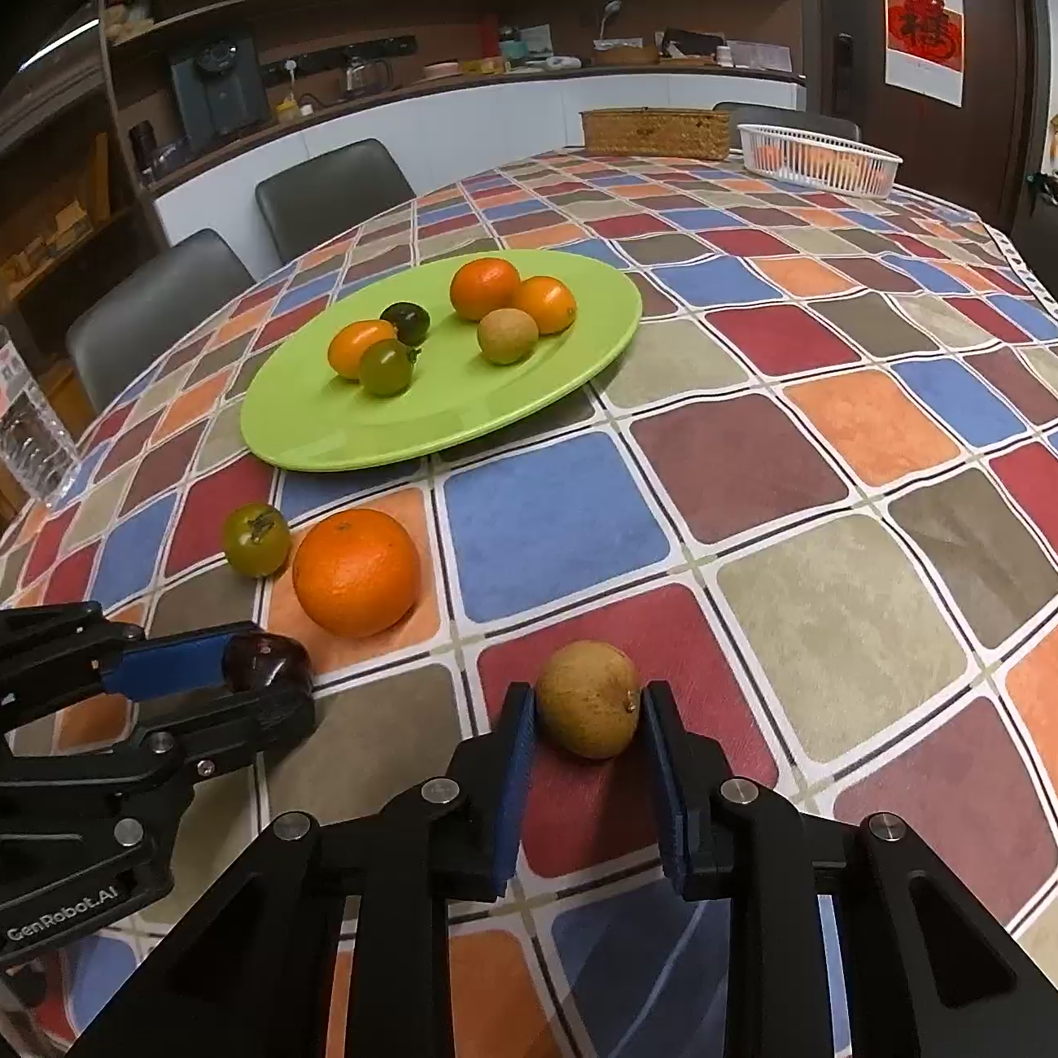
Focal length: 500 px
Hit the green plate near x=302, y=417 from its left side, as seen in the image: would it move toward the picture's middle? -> Yes.
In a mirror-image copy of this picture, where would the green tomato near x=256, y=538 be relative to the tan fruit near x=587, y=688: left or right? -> Right.
